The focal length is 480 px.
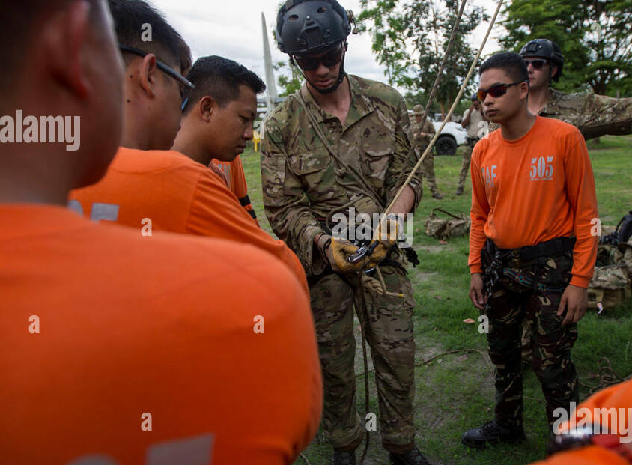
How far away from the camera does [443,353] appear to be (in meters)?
4.82

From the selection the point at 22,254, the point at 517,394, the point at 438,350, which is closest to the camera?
the point at 22,254

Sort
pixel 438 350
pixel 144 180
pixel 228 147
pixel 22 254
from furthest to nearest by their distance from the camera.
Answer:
pixel 438 350, pixel 228 147, pixel 144 180, pixel 22 254

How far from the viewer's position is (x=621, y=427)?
988 mm

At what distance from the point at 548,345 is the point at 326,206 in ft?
5.82

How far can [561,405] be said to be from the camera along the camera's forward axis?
304 centimetres

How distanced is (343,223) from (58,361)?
9.06 feet

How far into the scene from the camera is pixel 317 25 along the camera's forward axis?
3.14m

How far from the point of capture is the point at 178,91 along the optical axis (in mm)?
2283

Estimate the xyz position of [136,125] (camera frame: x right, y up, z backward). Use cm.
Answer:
(-73, 44, -214)

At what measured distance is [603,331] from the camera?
15.4ft

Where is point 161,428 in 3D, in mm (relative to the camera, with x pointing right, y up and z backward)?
(-227, -294, -737)

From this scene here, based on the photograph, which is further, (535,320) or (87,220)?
(535,320)

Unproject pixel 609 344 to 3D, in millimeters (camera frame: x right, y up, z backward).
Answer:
(2907, -1102, -4431)

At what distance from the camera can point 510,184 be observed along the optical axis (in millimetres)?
3261

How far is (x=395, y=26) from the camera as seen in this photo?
2739 cm

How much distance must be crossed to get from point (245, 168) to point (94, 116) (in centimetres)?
1912

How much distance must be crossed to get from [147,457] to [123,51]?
1.89m

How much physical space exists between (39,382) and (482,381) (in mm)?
4257

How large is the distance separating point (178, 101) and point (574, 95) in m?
5.84

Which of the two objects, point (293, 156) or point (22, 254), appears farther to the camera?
point (293, 156)

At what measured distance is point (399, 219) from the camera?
3.22 metres

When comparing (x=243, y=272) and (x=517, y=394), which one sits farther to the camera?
(x=517, y=394)
